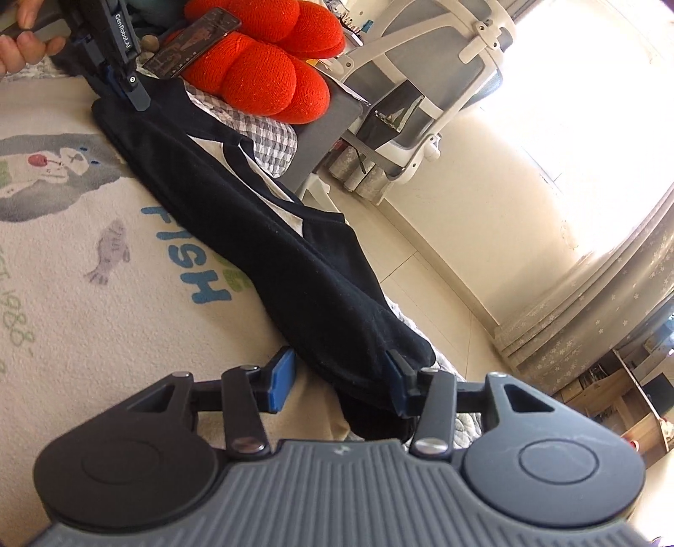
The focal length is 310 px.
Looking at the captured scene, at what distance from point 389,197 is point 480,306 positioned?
100.6 cm

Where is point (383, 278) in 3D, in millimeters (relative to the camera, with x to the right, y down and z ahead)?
(201, -3, 1436)

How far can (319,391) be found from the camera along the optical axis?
6.11 inches

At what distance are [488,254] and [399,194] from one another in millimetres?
753

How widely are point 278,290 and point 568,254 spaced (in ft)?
7.36

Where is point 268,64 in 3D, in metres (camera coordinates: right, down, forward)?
(-0.112, -0.343, 0.405)

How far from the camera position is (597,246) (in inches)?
59.62

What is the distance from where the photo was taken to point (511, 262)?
1920mm

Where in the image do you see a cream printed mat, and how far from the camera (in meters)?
[84,295], 0.104 meters

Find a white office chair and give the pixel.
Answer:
[421,84]

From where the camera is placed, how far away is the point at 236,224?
0.610 ft

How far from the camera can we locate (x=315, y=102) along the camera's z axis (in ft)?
1.66

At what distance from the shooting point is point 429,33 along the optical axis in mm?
702

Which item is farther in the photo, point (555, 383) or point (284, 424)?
point (555, 383)

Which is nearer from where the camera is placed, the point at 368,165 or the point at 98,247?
the point at 98,247

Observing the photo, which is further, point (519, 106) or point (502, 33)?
point (519, 106)

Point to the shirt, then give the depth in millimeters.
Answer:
[274,236], 185 millimeters

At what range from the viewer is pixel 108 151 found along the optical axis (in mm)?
172

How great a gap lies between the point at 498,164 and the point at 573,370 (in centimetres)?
150.6

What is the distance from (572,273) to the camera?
1.59 m
